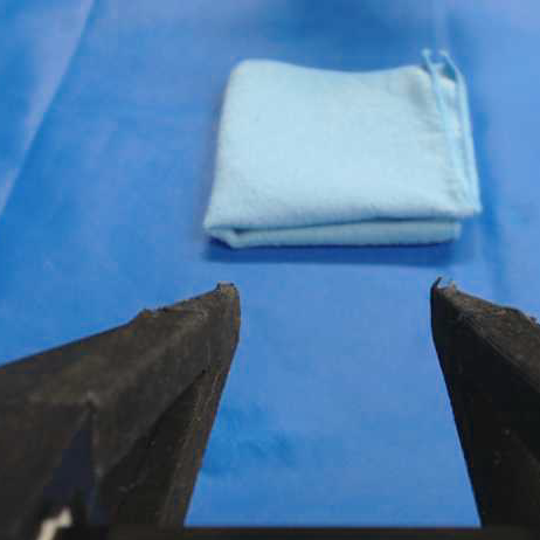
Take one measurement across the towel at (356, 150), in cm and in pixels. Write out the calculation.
True size ≈ 15.0 cm
Opposite edges: (216, 158), (472, 144)
Size in the image = √((472 - 216)² + (158 - 144)²) = 256 px
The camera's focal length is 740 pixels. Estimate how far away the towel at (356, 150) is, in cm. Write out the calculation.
Distance from the camera = focal length · true size / size in the image = 740 · 15.0 / 256 = 43.4 cm
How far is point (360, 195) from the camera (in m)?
0.411
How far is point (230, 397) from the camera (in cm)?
34.7
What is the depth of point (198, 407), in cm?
13.9
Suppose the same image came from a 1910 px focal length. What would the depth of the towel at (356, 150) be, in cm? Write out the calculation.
Distance from the camera = focal length · true size / size in the image = 1910 · 15.0 / 256 = 111.9 cm
